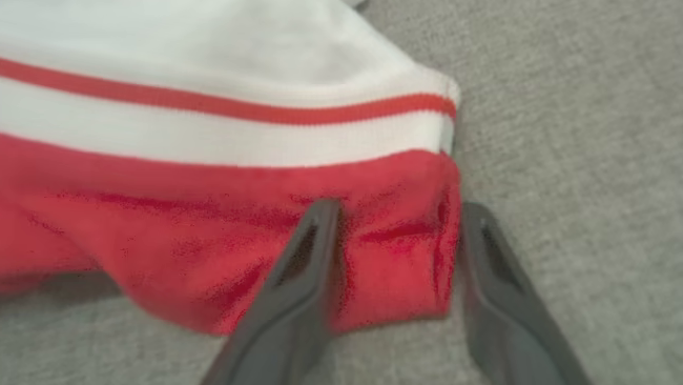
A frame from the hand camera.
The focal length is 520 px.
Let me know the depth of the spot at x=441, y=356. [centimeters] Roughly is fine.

Roughly 8 cm from the viewpoint.

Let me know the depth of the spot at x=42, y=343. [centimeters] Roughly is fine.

Roughly 11 cm from the viewpoint.

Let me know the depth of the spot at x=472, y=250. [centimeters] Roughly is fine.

Roughly 8 cm from the viewpoint.

